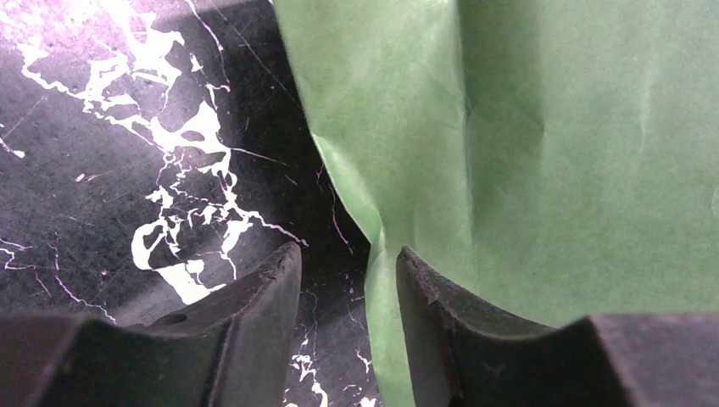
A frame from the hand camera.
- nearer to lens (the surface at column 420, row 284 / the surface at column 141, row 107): surface at column 420, row 284
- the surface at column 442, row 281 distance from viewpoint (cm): 10
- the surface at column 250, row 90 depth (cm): 17
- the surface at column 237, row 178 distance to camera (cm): 17
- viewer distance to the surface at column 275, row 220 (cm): 19
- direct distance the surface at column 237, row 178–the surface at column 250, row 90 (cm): 4
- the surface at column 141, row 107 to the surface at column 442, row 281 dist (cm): 13
